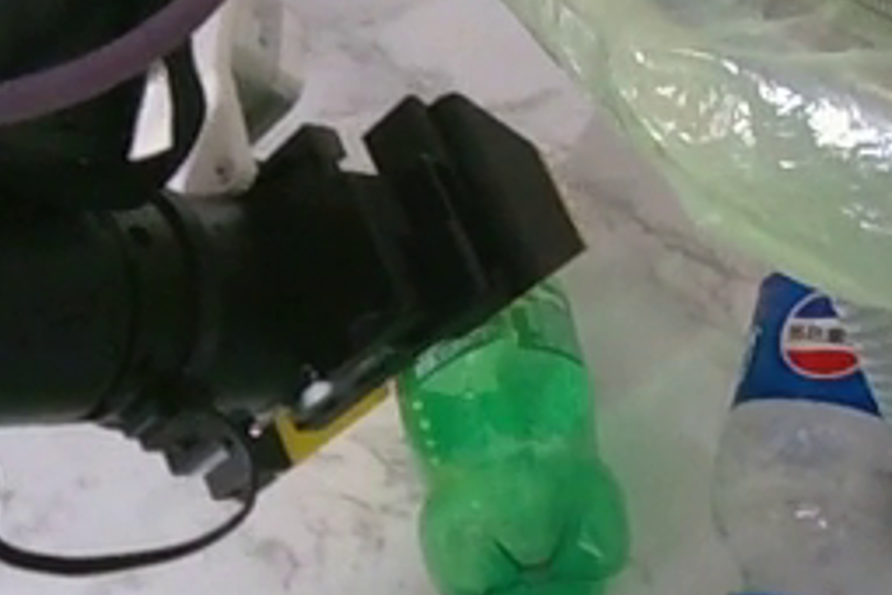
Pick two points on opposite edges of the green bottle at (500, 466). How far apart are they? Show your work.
True size ≈ 5.2 cm
Edges: (426, 487), (595, 441)
Size in pixels = sqrt((595 - 426)^2 + (487 - 441)^2) = 175 px
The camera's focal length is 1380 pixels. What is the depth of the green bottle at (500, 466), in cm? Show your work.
Distance from the camera = focal length * true size / size in pixels = 1380 * 5.2 / 175 = 41.0 cm
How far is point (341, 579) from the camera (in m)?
0.47
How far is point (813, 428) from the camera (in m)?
0.38
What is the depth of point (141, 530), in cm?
50.9
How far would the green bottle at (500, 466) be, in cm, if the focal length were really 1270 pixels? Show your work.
Distance from the camera = focal length * true size / size in pixels = 1270 * 5.2 / 175 = 37.7 cm
